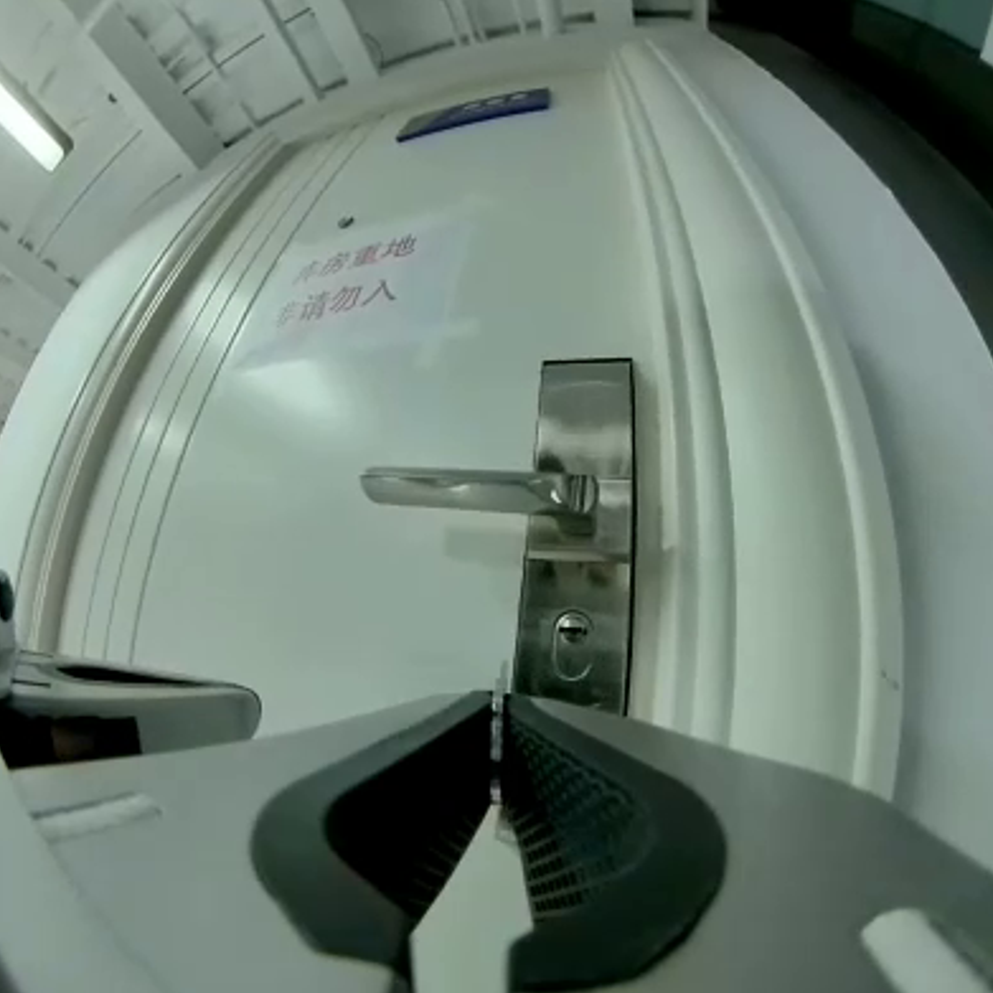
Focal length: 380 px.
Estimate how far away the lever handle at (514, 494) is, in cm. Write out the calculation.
Real size ≈ 13.0 cm
Edge pixels: (363, 489), (597, 497)
Size in pixels = √((597 - 363)² + (497 - 489)²) = 234 px
Distance = focal length × real size / size in pixels = 380 × 13.0 / 234 = 21.1 cm
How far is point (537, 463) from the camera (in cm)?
25.5
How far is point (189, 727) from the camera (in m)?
0.097
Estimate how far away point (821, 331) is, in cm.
18.4
